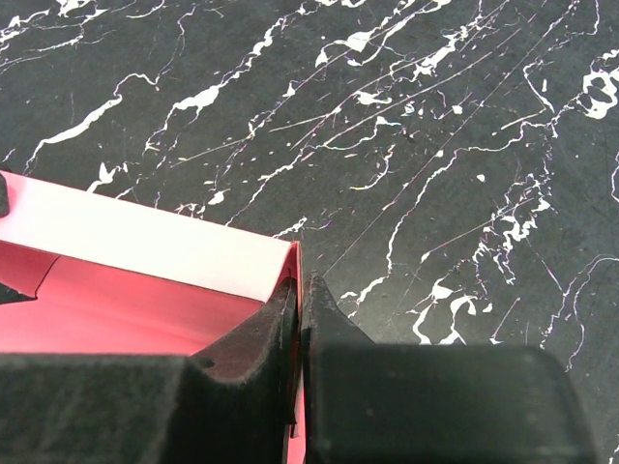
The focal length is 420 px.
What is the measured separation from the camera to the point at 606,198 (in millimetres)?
231

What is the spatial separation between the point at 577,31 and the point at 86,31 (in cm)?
33.0

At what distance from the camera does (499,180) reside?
234 millimetres

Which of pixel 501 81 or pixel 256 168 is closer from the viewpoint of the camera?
pixel 256 168

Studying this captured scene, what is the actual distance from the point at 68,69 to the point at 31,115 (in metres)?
0.038

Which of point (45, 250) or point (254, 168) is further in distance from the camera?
point (254, 168)

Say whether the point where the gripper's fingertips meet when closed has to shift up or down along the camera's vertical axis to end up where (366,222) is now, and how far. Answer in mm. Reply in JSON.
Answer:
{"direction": "up", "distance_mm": 24}

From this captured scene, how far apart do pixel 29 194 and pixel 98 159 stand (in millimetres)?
110

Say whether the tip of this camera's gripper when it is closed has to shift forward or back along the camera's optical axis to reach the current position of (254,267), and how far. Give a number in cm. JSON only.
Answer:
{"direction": "back", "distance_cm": 3.0}

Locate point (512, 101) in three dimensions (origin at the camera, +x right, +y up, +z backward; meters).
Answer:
(0.127, 0.082, -0.258)

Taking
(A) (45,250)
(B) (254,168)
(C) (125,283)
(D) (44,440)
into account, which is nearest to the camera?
(D) (44,440)

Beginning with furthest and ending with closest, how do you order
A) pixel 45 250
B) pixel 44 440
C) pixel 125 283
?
1. pixel 125 283
2. pixel 45 250
3. pixel 44 440

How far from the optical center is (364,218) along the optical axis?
22.1cm

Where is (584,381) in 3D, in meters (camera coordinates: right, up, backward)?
(0.129, -0.070, -0.190)

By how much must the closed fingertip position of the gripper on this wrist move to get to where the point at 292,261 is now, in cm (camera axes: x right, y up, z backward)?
(-0.2, 1.0, 1.7)

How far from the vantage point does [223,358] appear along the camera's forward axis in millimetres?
75

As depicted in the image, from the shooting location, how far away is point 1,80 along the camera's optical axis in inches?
9.91

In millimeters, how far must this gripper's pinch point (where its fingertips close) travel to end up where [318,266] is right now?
61

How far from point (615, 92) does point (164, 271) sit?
0.298 meters

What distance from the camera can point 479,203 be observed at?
0.746 ft

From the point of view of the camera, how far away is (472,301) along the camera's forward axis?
0.205 metres

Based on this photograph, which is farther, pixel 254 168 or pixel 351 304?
pixel 254 168

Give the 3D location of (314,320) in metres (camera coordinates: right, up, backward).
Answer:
(0.001, -0.020, -0.097)

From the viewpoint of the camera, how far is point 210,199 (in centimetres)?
22.3

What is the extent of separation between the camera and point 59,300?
0.636 feet

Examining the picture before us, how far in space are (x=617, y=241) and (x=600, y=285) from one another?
0.100 ft

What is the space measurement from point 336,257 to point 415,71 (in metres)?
0.139
